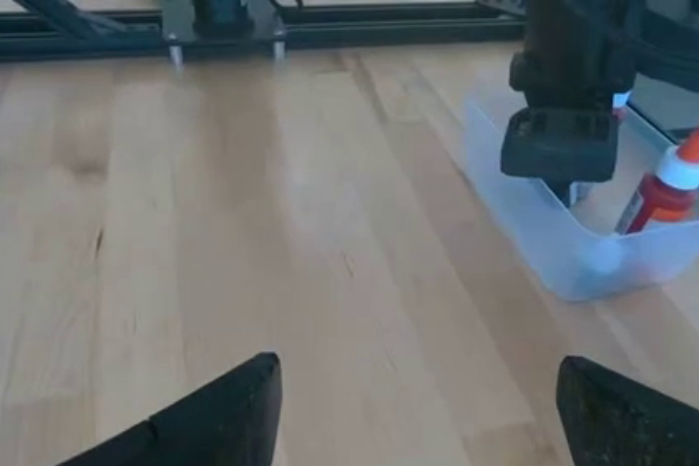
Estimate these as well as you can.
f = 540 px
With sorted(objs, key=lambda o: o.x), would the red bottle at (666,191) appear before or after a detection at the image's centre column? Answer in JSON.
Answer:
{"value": "after"}
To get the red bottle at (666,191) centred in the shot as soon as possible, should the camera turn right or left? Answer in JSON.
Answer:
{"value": "right"}
